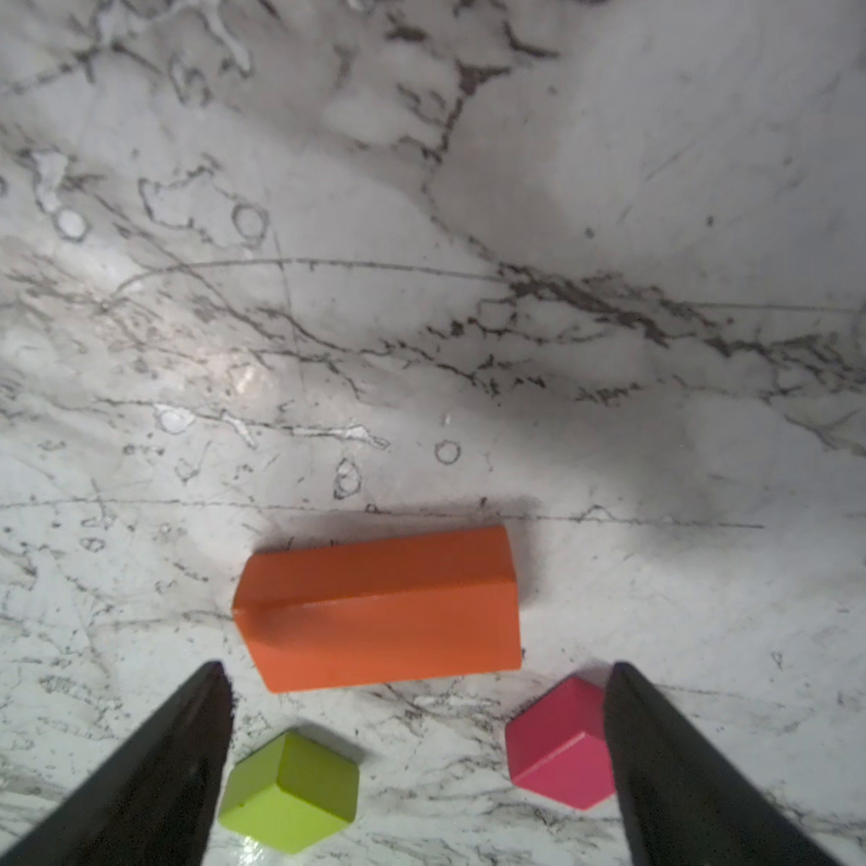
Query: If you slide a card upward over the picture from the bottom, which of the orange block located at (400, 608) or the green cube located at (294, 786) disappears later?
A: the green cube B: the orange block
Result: B
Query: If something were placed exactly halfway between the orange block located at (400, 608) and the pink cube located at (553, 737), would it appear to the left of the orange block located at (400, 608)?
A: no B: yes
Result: A
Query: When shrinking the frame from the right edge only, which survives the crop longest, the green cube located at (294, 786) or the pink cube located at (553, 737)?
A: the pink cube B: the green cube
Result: B
